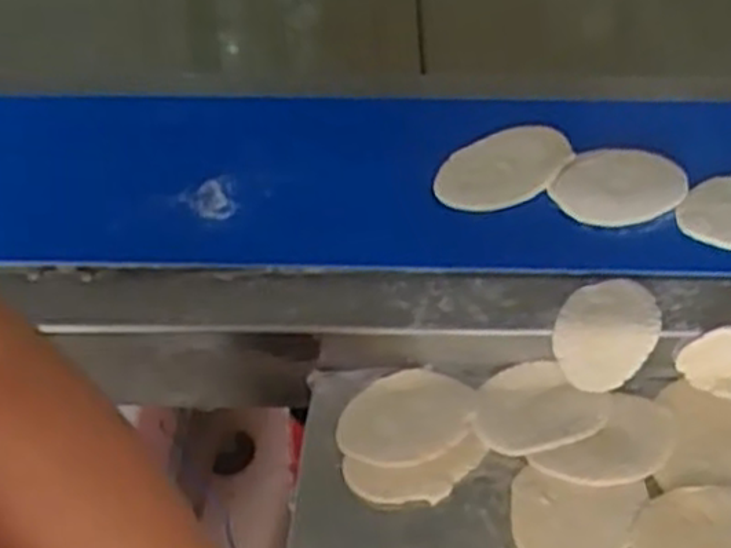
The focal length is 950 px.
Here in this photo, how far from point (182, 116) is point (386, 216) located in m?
0.196

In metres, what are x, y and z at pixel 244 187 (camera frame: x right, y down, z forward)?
(-0.090, -0.065, 0.738)

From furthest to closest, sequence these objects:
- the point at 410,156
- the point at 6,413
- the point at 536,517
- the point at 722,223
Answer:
the point at 410,156
the point at 722,223
the point at 536,517
the point at 6,413

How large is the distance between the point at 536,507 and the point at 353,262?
8.58 inches

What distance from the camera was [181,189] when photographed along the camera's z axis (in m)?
0.730

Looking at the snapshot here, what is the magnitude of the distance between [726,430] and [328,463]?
27.2 centimetres

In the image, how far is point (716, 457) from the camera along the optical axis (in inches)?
23.92

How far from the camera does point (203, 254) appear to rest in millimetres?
706

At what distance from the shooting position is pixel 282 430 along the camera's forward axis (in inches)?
57.32

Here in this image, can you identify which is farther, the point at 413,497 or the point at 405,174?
the point at 405,174

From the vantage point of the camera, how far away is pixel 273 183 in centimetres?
74.3

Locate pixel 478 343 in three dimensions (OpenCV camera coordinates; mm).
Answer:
(80, 49, 662)

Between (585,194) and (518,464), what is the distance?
212mm

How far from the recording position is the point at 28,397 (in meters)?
0.323

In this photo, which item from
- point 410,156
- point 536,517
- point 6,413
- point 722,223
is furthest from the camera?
point 410,156

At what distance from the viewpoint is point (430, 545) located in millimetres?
606

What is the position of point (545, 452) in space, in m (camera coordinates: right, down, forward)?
(0.122, 0.121, 0.629)

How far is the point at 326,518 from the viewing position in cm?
63.6

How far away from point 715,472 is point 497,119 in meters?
0.329

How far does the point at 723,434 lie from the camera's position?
0.617 m

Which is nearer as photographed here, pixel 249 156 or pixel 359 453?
pixel 359 453

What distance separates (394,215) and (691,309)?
226mm

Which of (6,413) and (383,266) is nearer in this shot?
(6,413)
